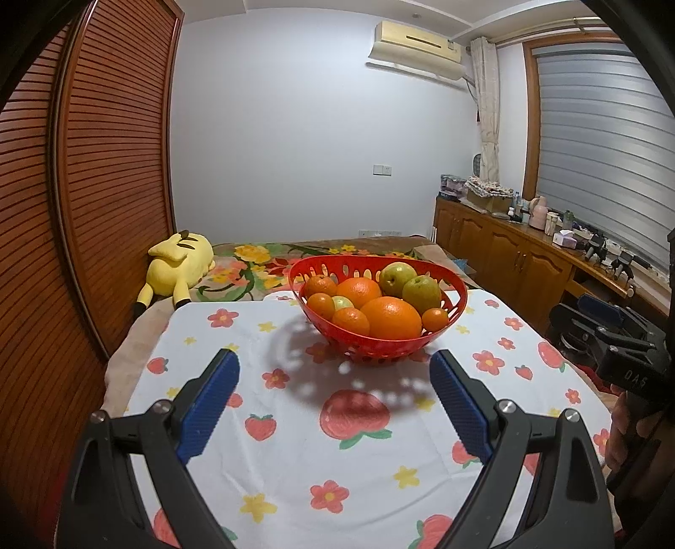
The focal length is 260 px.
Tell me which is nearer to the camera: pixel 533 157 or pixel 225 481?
pixel 225 481

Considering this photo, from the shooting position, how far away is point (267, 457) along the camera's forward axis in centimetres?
20.8

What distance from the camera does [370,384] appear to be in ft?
1.014

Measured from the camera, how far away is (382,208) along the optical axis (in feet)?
7.500

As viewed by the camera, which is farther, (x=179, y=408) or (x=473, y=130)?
(x=473, y=130)

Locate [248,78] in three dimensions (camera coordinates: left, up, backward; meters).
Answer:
(0.697, 1.618, -1.525)

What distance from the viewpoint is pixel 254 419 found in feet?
0.818

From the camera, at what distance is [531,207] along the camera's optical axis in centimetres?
143.0

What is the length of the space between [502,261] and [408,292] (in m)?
1.594

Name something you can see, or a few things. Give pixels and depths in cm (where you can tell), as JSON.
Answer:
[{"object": "white flower-and-strawberry cloth", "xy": [295, 444], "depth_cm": 22.7}, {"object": "yellow plush toy", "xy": [179, 264], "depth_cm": 86.9}, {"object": "wooden wardrobe", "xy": [106, 190]}, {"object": "red perforated basket", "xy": [458, 306]}, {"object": "cluttered sideboard", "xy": [527, 249], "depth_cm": 127.8}]

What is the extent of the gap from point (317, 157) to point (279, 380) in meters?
2.019

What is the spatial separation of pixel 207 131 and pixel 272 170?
0.673 meters

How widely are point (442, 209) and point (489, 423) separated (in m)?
2.473

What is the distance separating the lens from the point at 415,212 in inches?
92.63

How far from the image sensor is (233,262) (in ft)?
4.035

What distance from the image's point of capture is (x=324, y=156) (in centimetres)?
197.6

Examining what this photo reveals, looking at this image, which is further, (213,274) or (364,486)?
(213,274)

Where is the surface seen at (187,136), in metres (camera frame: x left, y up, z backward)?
(1.220, 1.185, -1.637)
